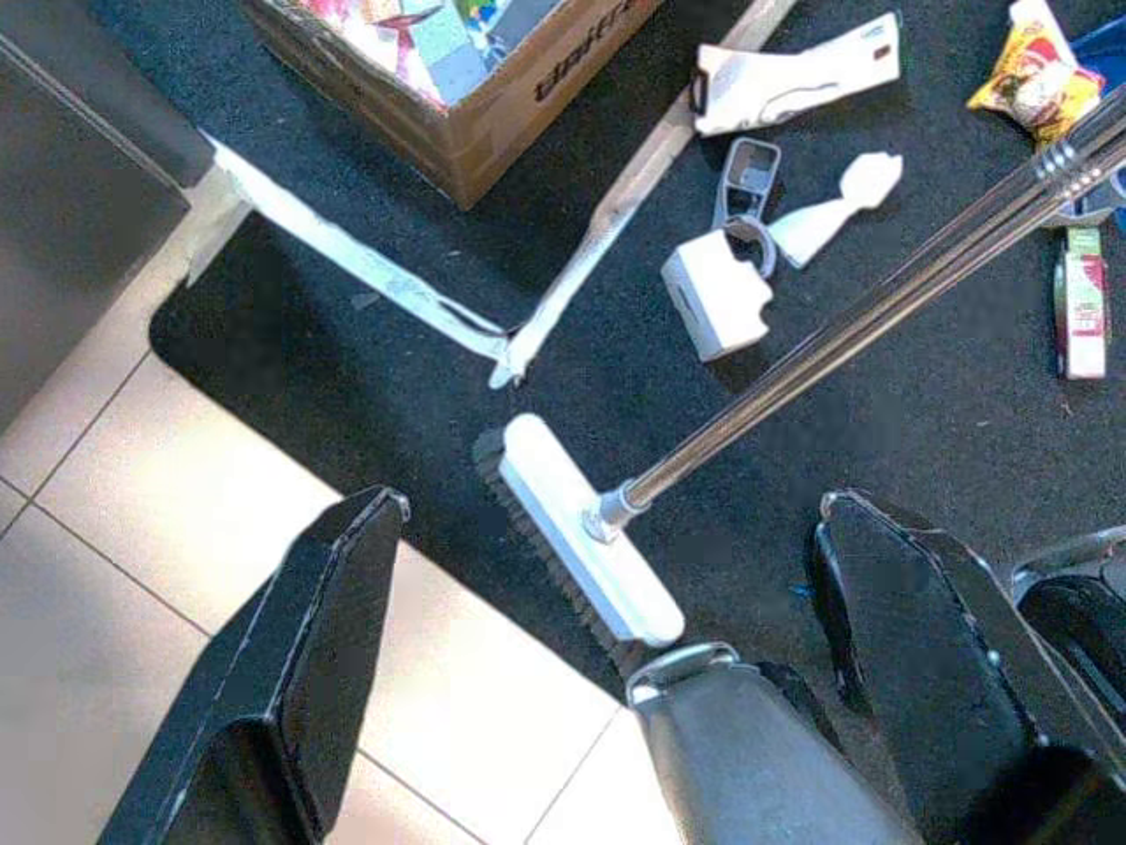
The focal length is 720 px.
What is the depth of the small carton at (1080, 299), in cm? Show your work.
Real span ≈ 15.1 cm
Edge pixels: (1077, 227), (1085, 377)
Span in the image = sqrt((1085 - 1077)^2 + (377 - 227)^2) = 150 px
Depth = focal length * real span / span in the image = 720 * 15.1 / 150 = 72.5 cm
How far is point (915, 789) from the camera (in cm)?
8.6
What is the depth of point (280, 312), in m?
0.668
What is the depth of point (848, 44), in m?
0.671
